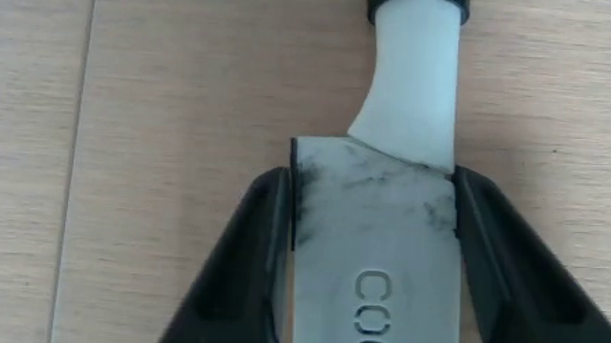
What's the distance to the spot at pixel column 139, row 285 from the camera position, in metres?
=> 0.143 metres
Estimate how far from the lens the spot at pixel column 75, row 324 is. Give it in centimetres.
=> 14.3 centimetres
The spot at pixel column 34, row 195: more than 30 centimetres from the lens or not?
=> No
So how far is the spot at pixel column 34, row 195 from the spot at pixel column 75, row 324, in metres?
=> 0.044 metres
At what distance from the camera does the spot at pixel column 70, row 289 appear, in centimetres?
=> 14.5 centimetres
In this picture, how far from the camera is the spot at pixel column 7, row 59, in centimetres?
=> 16.2 centimetres
